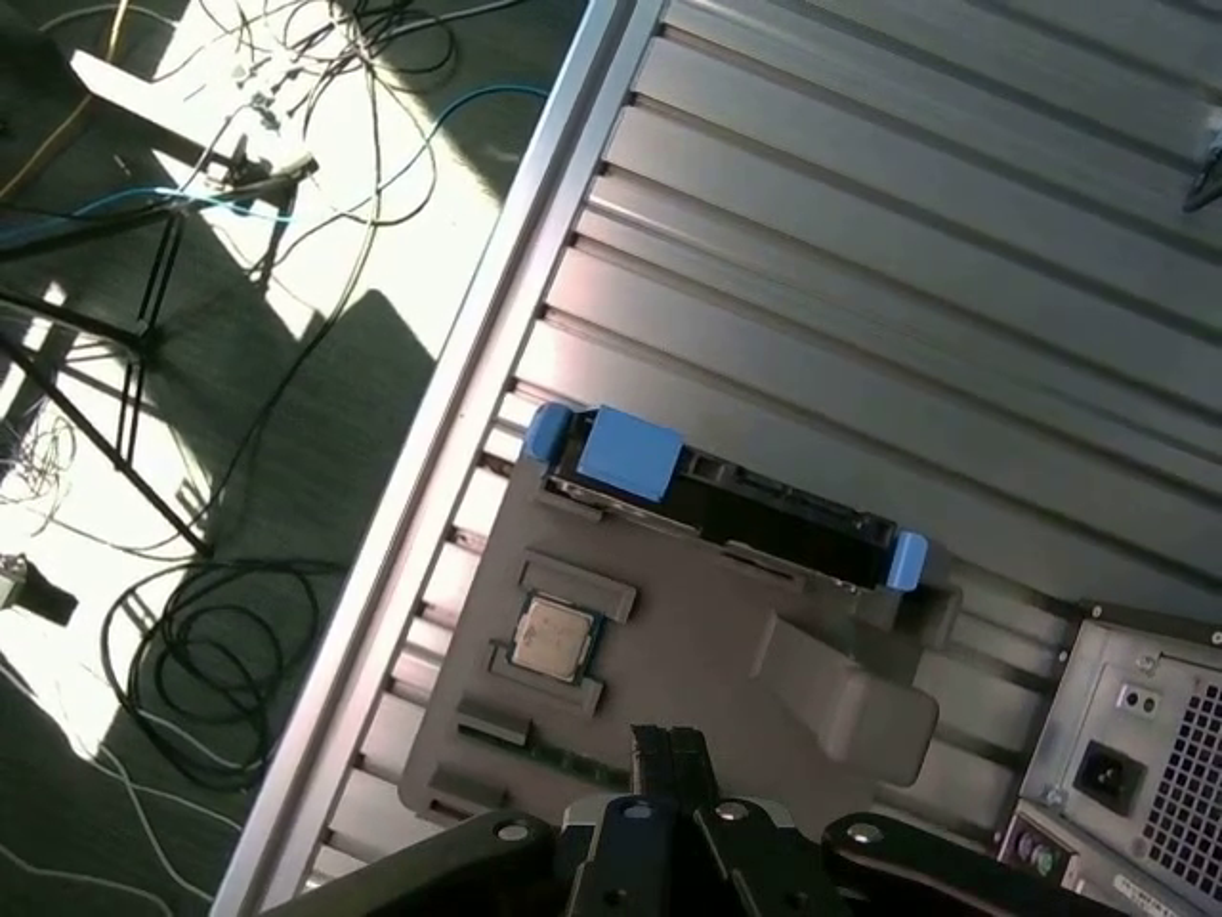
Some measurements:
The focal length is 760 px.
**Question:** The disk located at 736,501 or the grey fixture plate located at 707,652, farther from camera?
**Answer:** the grey fixture plate

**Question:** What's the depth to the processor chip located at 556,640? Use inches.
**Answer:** 14 inches

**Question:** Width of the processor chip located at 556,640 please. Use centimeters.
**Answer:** 3 centimeters

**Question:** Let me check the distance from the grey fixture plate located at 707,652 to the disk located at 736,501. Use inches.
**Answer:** 6 inches

